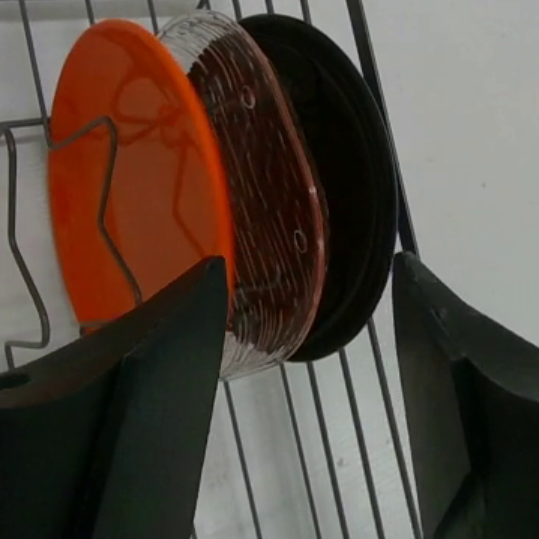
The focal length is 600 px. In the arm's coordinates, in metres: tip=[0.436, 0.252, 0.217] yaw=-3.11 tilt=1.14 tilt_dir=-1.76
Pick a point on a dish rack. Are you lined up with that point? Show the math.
Dish rack: at (346, 493)
Where the gripper would land if lowered straight down: (239, 282)
Error right in the picture: about 0.104 m
Error up in the picture: about -0.111 m
Picture right, in the arm's axes = (cos(yaw), sin(yaw)) = (cos(-3.11), sin(-3.11)) = (-1.000, -0.032)
Picture up, in the arm's axes = (-sin(yaw), cos(yaw)) = (0.032, -1.000)
Move = error right * picture right + error up * picture up = 0.104 * (-1.000, -0.032) + (-0.111) * (0.032, -1.000) = (-0.108, 0.108) m
Target = tip + move = (0.436, 0.252) + (-0.108, 0.108) = (0.328, 0.360) m
Distance to move = sqrt((-0.108)^2 + 0.108^2) = 0.153 m
Lined up (within 0.02 m)? 0.153 >= 0.02, so no
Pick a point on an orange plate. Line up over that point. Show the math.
Orange plate: at (168, 204)
Where the gripper would land if lowered straight down: (239, 282)
Error right in the picture: about -0.025 m
Error up in the picture: about 0.026 m
Picture right, in the arm's axes = (cos(yaw), sin(yaw)) = (cos(-3.11), sin(-3.11)) = (-1.000, -0.032)
Picture up, in the arm's axes = (-sin(yaw), cos(yaw)) = (0.032, -1.000)
Move = error right * picture right + error up * picture up = -0.025 * (-1.000, -0.032) + 0.026 * (0.032, -1.000) = (0.026, -0.025) m
Target = tip + move = (0.436, 0.252) + (0.026, -0.025) = (0.462, 0.227) m
Distance to move = sqrt(0.026^2 + (-0.025)^2) = 0.036 m
Lined up already (within 0.02 m)? 0.036 >= 0.02, so no
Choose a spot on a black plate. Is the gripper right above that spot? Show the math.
Black plate: at (343, 125)
Where the gripper would land if lowered straight down: (239, 282)
Error right in the picture: about 0.038 m
Error up in the picture: about 0.060 m
Picture right, in the arm's axes = (cos(yaw), sin(yaw)) = (cos(-3.11), sin(-3.11)) = (-1.000, -0.032)
Picture up, in the arm's axes = (-sin(yaw), cos(yaw)) = (0.032, -1.000)
Move = error right * picture right + error up * picture up = 0.038 * (-1.000, -0.032) + 0.060 * (0.032, -1.000) = (-0.036, -0.061) m
Target = tip + move = (0.436, 0.252) + (-0.036, -0.061) = (0.400, 0.191) m
Distance to move = sqrt((-0.036)^2 + (-0.061)^2) = 0.071 m
Lined up (within 0.02 m)? 0.071 >= 0.02, so no
